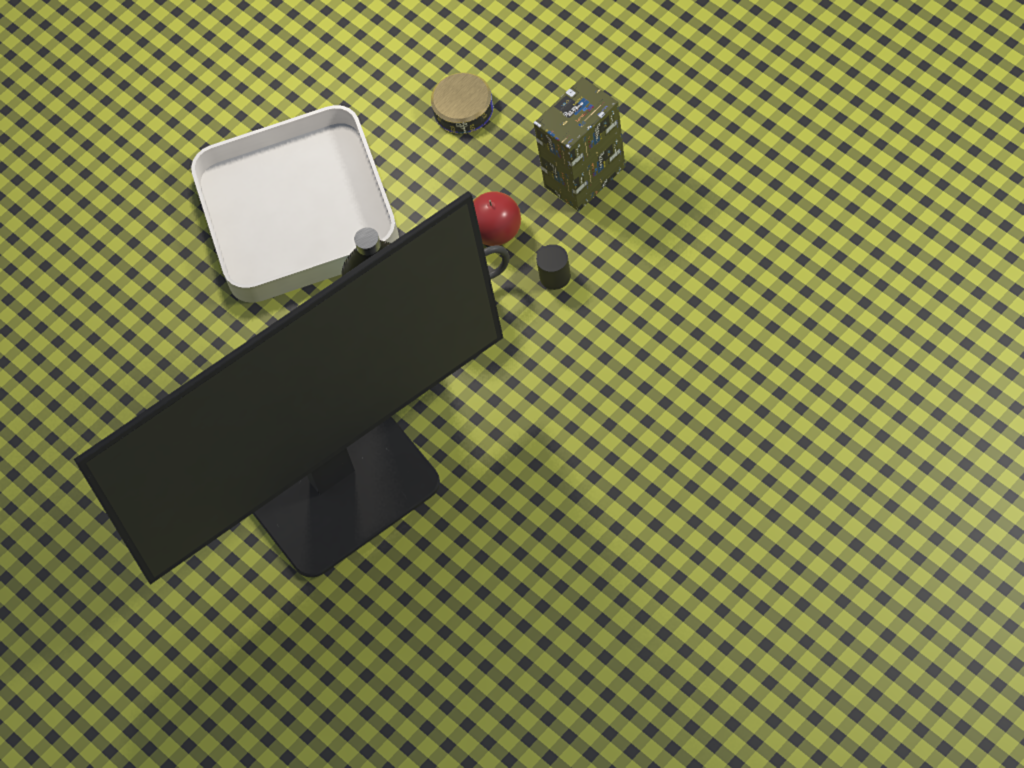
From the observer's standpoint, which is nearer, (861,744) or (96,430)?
(861,744)

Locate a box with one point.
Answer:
(580,143)

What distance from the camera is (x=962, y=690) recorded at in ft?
9.088

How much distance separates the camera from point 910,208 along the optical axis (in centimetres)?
309.7

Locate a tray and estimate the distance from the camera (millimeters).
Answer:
(291,201), 3204 millimeters

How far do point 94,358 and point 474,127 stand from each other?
2.008 feet

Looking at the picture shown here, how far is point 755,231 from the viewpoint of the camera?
3.106m

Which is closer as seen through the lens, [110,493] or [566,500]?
[110,493]

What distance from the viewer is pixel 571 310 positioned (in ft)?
10.097

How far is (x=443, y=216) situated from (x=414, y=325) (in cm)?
18.6

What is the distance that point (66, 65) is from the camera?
11.033 feet

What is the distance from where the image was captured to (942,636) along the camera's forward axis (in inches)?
110.44

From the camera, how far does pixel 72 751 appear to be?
9.362 feet

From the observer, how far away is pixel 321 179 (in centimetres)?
321.7

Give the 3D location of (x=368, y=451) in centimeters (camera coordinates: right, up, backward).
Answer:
(-18.6, -8.7, -299.8)

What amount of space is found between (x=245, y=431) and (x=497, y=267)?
1.673 feet

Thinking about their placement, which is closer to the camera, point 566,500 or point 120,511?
point 120,511

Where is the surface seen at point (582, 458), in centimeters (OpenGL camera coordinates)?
(9.0, -9.6, -297.1)

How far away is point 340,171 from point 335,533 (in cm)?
55.7
